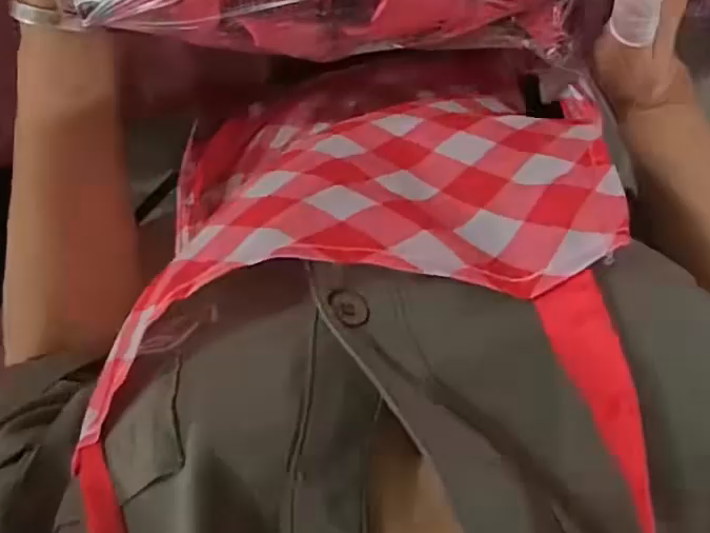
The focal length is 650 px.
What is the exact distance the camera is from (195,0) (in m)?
0.24

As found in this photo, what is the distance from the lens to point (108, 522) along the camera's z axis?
172mm

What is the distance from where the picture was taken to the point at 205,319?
19.7cm

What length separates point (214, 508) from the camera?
164 millimetres

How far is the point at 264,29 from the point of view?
26.6 centimetres

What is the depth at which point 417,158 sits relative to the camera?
0.783 feet

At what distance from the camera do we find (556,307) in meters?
0.18

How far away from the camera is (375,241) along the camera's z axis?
18.1 centimetres

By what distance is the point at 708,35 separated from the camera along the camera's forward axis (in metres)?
1.18
